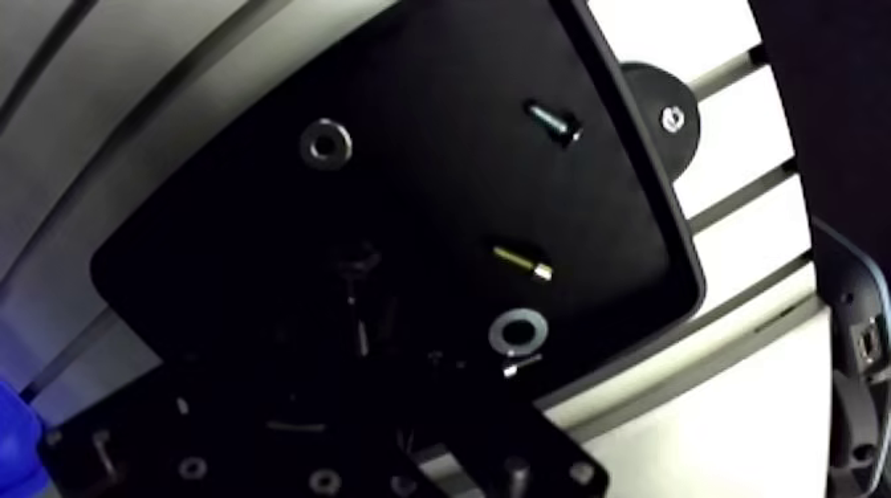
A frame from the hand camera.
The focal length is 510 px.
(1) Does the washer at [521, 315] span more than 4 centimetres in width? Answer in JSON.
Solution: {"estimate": false}
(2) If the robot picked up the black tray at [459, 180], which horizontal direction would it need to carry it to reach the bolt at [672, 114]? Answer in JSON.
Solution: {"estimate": "right"}
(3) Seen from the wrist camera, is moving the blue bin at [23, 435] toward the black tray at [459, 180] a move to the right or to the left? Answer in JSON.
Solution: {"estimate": "right"}
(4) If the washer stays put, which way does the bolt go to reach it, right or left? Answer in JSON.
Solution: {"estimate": "left"}
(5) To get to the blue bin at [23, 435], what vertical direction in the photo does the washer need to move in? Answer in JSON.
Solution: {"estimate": "down"}
